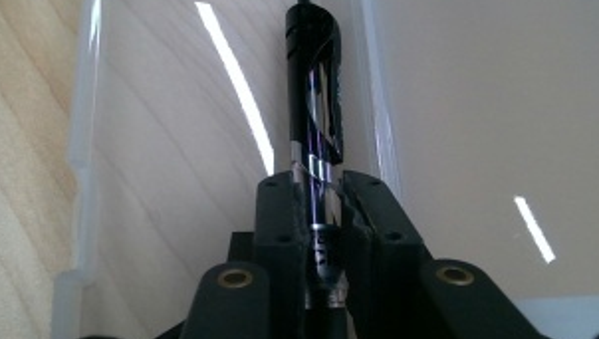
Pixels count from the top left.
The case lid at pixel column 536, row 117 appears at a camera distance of 6 inches.
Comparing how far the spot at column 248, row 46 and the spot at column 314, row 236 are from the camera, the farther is the spot at column 248, row 46.
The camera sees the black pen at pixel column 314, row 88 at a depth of 4 inches.
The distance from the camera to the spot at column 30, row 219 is 4 inches.
